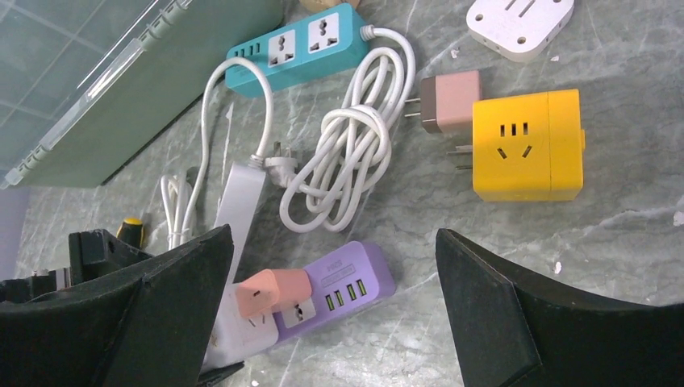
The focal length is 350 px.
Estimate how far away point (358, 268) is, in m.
0.28
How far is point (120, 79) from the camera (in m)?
0.35
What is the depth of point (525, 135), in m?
0.21
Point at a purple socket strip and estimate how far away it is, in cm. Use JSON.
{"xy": [350, 277], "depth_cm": 27.7}
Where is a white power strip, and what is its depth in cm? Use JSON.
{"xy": [514, 26], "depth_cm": 26.2}
